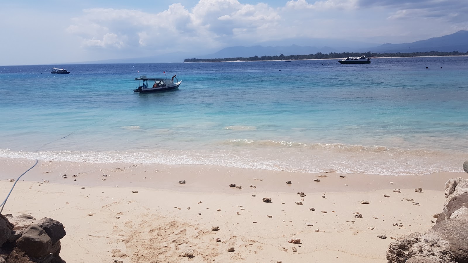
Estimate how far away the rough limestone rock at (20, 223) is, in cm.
350.8
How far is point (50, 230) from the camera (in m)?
3.500
